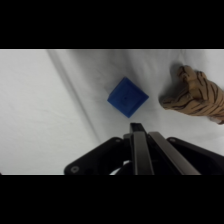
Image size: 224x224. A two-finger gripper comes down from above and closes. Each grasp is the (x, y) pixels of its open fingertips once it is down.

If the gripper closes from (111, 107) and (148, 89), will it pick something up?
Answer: Yes

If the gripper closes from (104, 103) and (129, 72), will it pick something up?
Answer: Yes

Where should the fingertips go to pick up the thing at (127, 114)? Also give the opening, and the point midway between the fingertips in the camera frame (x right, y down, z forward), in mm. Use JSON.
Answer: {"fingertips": [[112, 84], [140, 107]], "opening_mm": 78, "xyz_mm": [30, -36, 251]}

